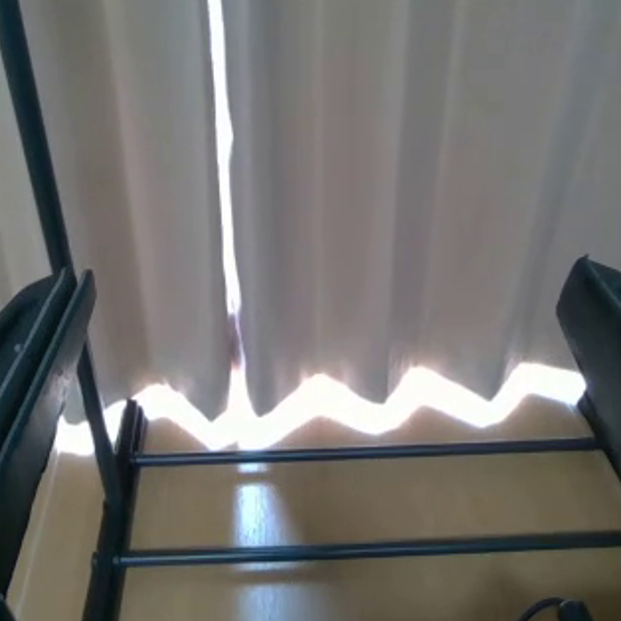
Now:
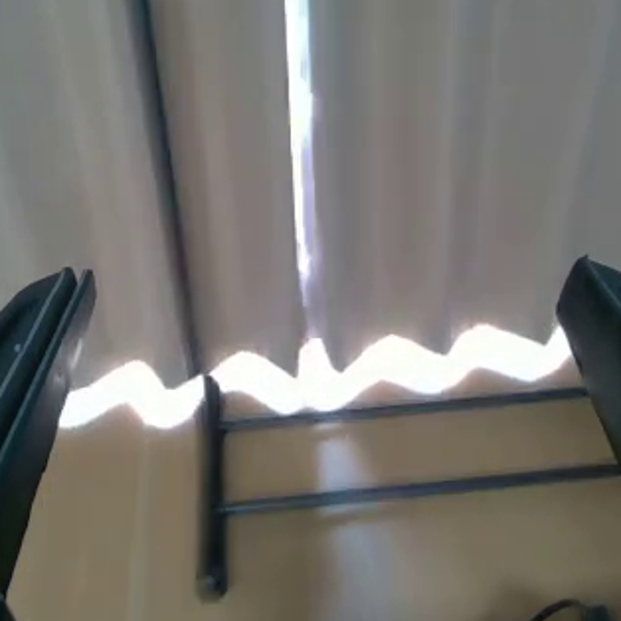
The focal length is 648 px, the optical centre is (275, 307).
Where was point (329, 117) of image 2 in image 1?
[258, 133]
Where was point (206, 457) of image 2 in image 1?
[113, 497]
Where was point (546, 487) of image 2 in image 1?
[484, 554]
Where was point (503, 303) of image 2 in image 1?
[453, 340]
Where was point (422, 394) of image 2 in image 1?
[363, 435]
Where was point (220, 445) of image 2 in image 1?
[131, 483]
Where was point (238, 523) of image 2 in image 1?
[137, 578]
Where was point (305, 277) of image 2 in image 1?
[235, 305]
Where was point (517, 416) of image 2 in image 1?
[462, 467]
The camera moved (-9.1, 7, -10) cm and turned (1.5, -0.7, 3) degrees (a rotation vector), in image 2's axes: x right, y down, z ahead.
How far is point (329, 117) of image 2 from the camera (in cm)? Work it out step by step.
Same point in image 1: (258, 133)
Lens distortion: small
With the camera's turn undone = (258, 133) rotated by (-1.5, 0.7, -3) degrees = (257, 152)
Disparity in x = 257 - 329 = -72 px
Pixels from centre = 257 - 275 = -18 px
Depth = (focal length * move right - pixels from centre * move ahead) / disparity = (648 * (-9.1) - (-18) * (-10)) / (-72) = (-5896.8 - 180) / (-72) = -6076.8 / (-72) = 84.4 cm
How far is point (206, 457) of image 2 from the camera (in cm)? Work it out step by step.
Same point in image 1: (113, 497)
Lens distortion: small
With the camera's turn undone = (113, 497) rotated by (-1.5, 0.7, -3) degrees = (131, 523)
Disparity in x = 131 - 206 = -75 px
Pixels from centre = 131 - 275 = -144 px
Depth = (focal length * move right - pixels from centre * move ahead) / disparity = (648 * (-9.1) - (-144) * (-10)) / (-75) = (-5896.8 - 1440) / (-75) = -7336.8 / (-75) = 97.8 cm
